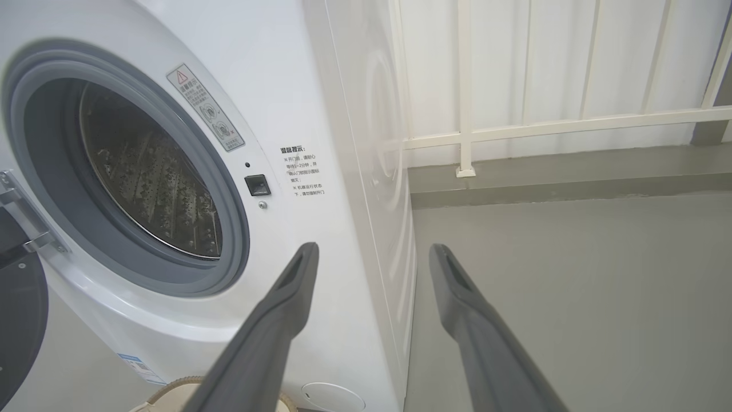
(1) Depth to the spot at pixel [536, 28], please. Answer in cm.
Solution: 88.2 centimetres
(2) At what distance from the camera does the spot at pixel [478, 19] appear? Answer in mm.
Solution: 900 millimetres
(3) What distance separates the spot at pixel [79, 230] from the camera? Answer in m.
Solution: 0.408 metres
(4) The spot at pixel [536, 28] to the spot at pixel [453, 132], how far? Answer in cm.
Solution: 40.4 centimetres
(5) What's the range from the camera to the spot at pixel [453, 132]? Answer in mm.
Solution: 1115 millimetres
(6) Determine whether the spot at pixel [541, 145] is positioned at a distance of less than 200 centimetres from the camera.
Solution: yes
